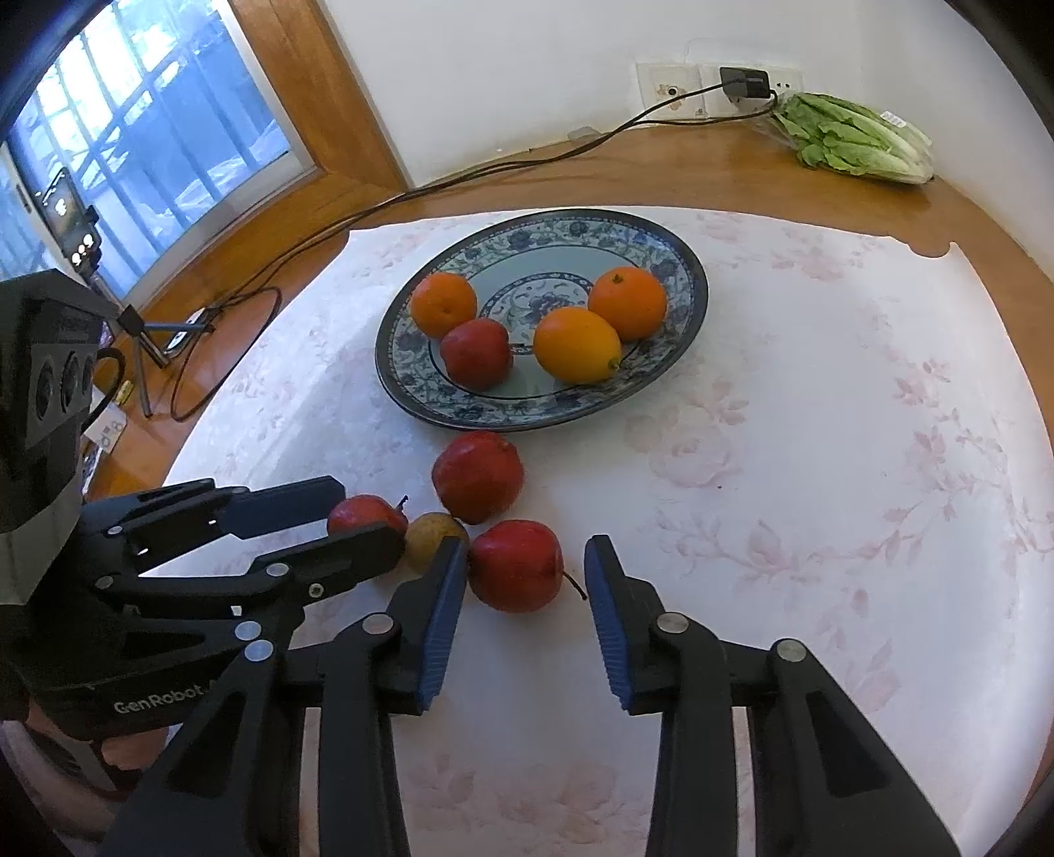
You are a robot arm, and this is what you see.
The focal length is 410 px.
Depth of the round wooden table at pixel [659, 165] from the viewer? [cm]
approximately 31.7 cm
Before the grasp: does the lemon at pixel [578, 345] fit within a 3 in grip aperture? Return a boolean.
true
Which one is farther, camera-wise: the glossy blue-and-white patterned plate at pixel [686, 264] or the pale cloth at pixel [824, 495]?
the glossy blue-and-white patterned plate
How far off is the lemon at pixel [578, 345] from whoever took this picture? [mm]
approximately 152 mm
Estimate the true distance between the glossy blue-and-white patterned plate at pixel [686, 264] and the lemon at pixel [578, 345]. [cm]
approximately 8.8 cm
